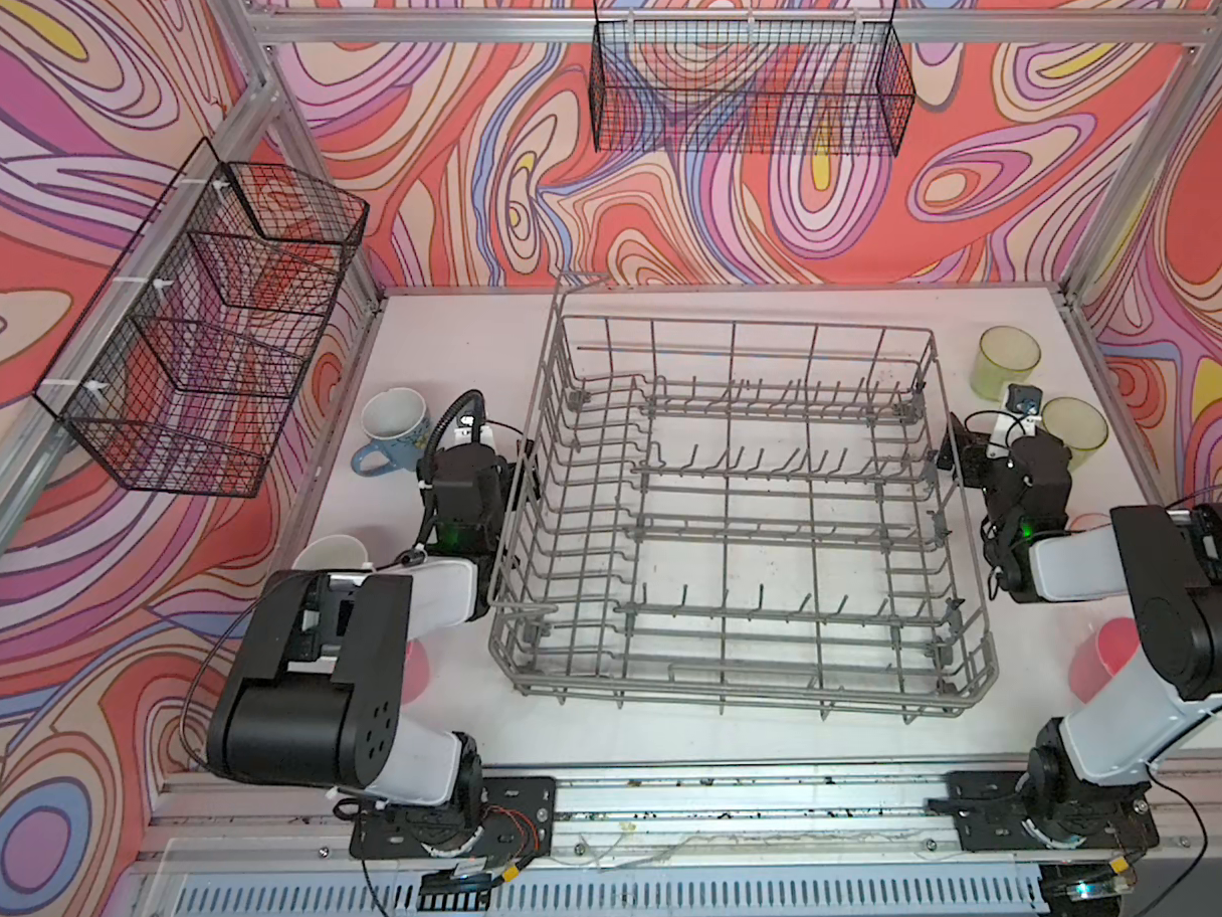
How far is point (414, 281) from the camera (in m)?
1.264
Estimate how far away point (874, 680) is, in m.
0.836
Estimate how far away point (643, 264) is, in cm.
125.1
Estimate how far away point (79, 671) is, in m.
0.669
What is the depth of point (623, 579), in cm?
87.0
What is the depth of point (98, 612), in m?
0.699
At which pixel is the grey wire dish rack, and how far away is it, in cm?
(693, 510), 95.5 cm
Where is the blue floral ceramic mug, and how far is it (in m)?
(394, 420), 0.969 m
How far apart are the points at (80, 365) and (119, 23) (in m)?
0.348
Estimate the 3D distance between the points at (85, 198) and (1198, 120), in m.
1.292
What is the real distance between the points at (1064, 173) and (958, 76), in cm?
25.9
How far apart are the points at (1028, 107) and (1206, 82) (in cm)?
21.4
